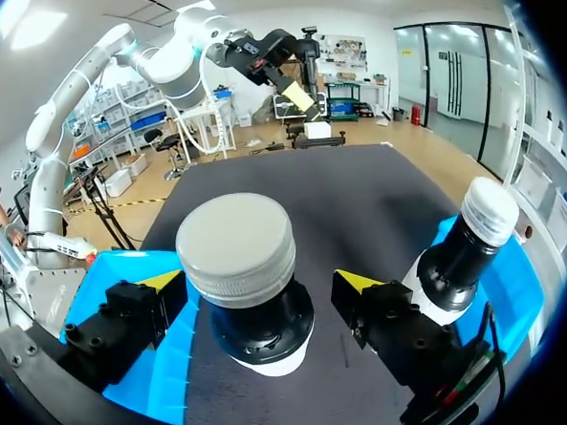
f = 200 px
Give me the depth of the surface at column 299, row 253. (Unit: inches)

11.9in

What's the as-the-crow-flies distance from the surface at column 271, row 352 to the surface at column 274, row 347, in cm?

0.4cm

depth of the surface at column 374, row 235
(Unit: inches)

12.3in

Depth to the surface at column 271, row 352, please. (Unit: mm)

87mm

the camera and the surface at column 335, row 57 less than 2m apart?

no

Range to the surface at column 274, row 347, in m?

0.088m

